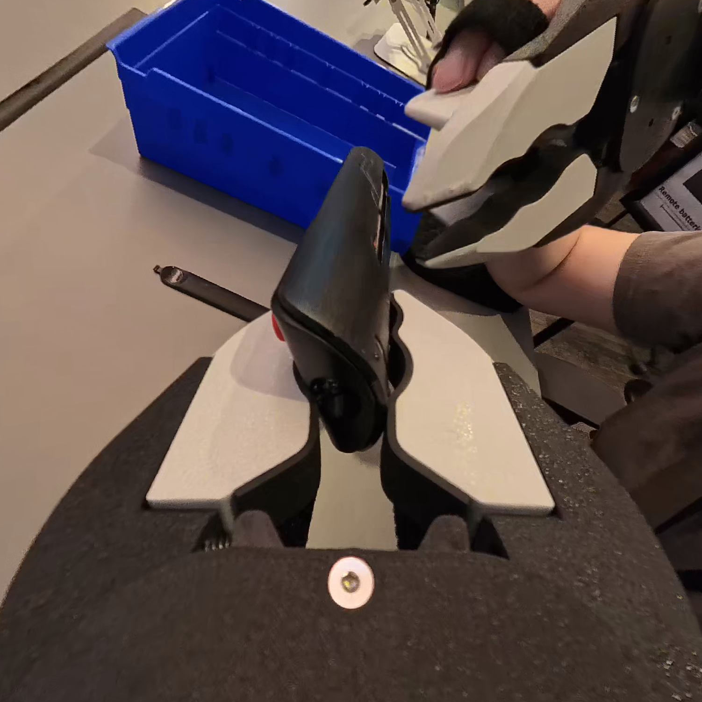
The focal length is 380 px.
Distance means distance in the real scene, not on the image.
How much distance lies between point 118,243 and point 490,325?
391mm

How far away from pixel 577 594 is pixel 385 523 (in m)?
0.266

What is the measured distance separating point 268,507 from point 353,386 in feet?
0.089

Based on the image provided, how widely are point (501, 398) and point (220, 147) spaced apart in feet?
1.135

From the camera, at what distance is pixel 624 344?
177.8cm

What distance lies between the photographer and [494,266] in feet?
1.370

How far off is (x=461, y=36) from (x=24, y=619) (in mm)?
194

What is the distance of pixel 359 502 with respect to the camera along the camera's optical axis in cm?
30.1

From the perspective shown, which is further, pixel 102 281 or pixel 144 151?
pixel 144 151

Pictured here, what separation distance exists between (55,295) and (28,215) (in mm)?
80

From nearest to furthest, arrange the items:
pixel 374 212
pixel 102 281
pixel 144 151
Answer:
pixel 374 212
pixel 102 281
pixel 144 151

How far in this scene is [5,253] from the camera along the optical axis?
0.280 meters

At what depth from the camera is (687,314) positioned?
319 mm

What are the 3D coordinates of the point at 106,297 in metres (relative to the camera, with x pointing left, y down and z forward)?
(0.190, -0.043, 0.293)

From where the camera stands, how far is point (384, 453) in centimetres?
7.9

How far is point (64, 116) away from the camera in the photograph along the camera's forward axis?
34.9 cm

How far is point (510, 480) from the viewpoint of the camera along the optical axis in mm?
69

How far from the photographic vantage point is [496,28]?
126mm

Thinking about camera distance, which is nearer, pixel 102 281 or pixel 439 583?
pixel 439 583

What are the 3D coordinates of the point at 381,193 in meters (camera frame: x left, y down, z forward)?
(-0.012, -0.060, 0.136)

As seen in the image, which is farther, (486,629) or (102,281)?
(102,281)

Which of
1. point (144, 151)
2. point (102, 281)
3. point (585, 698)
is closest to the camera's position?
point (585, 698)

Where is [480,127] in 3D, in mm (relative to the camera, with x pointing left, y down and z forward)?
(-42, -72, 114)
